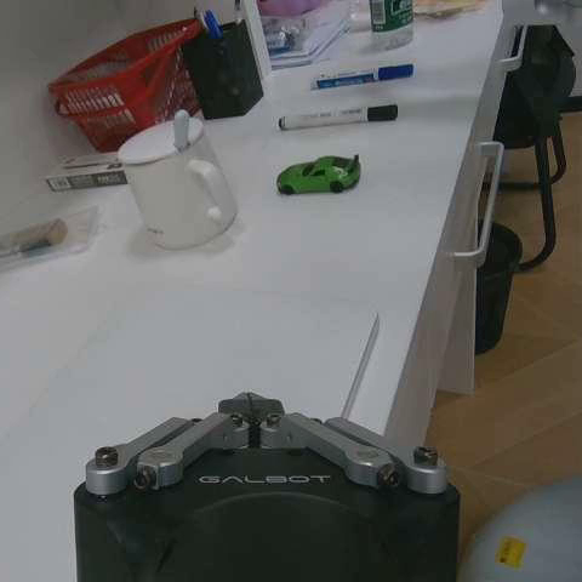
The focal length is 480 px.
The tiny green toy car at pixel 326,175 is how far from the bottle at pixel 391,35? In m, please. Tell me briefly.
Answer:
The distance is about 0.391 metres.
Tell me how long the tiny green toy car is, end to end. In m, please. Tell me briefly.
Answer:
It's about 0.080 metres long.
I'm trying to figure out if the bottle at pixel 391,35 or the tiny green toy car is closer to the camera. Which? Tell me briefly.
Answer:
the tiny green toy car
